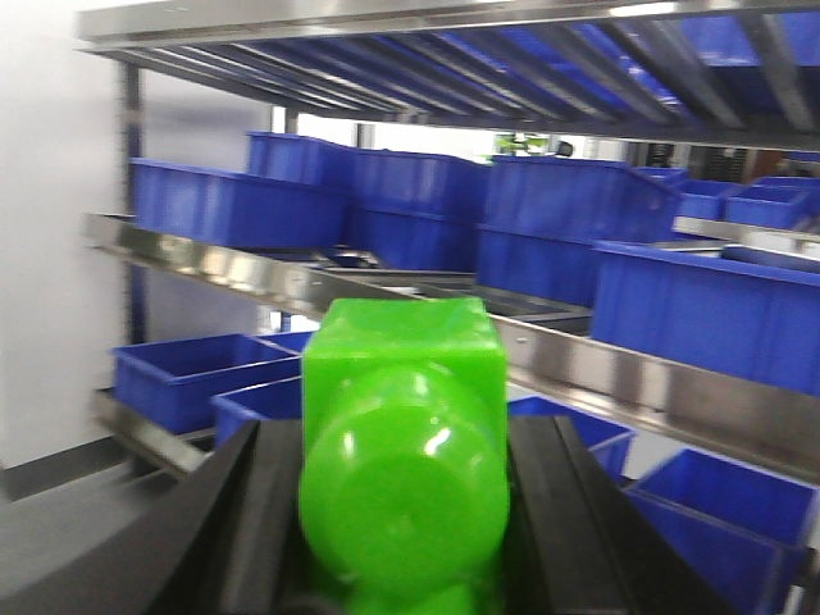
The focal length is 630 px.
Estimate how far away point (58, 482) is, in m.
2.168
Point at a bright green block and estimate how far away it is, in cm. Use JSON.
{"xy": [400, 449], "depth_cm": 8.7}
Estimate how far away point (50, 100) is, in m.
1.881
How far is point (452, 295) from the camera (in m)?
1.237
